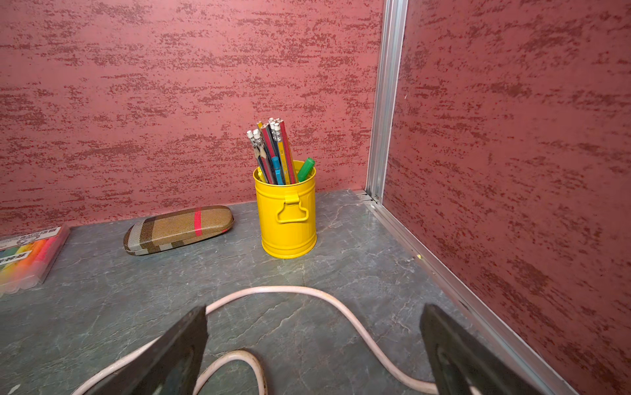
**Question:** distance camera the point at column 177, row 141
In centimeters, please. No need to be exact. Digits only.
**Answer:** 43

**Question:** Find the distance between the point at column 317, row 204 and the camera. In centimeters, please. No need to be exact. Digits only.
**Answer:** 48

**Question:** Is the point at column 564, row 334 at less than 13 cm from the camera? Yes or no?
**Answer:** No.

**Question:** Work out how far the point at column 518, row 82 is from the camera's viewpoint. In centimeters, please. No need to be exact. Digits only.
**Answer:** 25

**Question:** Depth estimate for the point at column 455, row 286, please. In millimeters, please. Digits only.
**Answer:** 323

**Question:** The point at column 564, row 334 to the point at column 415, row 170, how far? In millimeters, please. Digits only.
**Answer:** 281

